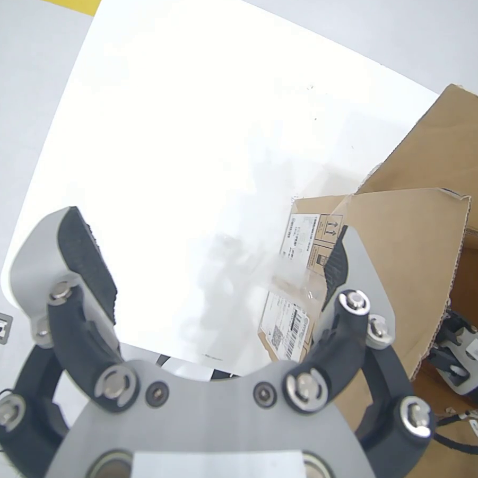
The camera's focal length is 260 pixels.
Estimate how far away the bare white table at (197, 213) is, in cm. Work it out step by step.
Actual span ≈ 59.5 cm
Endpoints: (141, 347), (281, 18)
Span in the image = √((281 − 141)² + (347 − 18)²) = 358 px
Distance = focal length × actual span ÷ span in the image = 260 × 59.5 ÷ 358 = 43.2 cm
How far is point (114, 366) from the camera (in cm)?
6.2
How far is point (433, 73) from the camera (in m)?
1.106
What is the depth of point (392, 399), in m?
0.066
